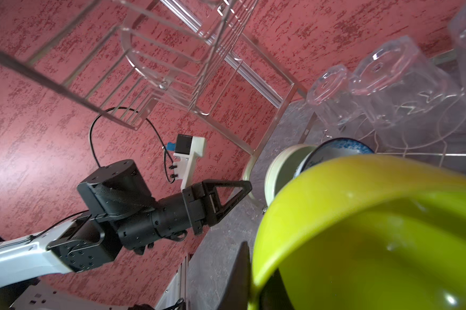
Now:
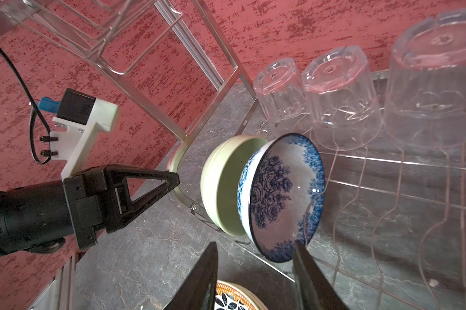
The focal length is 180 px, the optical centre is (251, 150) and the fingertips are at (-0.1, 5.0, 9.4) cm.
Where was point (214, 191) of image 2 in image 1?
[272, 194]
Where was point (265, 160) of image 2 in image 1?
[309, 165]
